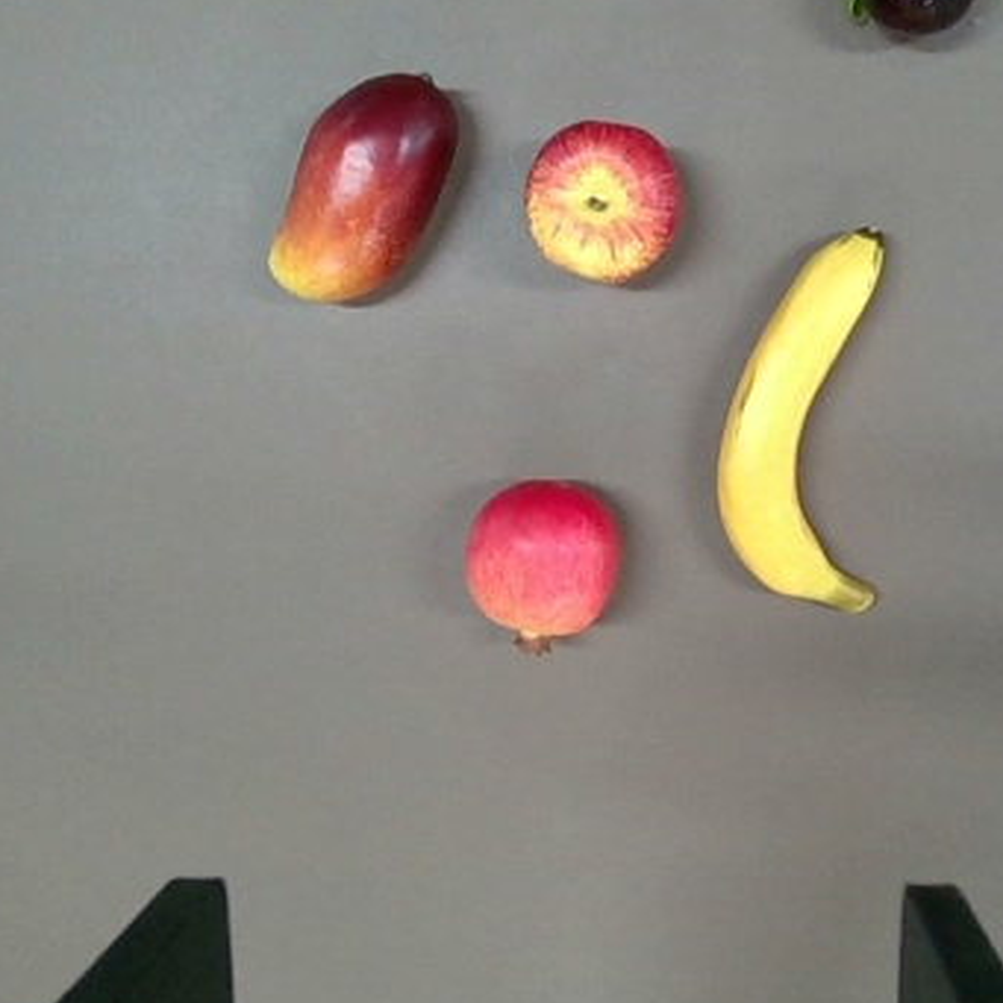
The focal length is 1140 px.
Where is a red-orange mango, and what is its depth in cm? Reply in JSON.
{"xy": [366, 186], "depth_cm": 53.4}
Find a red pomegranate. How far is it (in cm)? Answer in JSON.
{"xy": [542, 560], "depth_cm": 54.4}
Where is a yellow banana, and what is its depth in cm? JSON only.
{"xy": [795, 419], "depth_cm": 55.7}
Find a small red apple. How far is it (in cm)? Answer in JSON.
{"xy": [604, 201], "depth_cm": 51.7}
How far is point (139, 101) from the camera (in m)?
0.59
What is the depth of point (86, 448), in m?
0.62
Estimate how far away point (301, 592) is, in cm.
62.9
